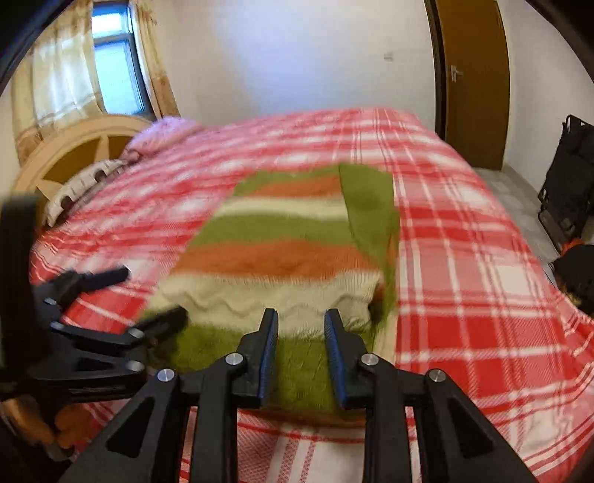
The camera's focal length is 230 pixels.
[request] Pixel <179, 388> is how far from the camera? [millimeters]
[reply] Around 63 mm.
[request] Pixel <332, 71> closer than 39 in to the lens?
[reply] No.
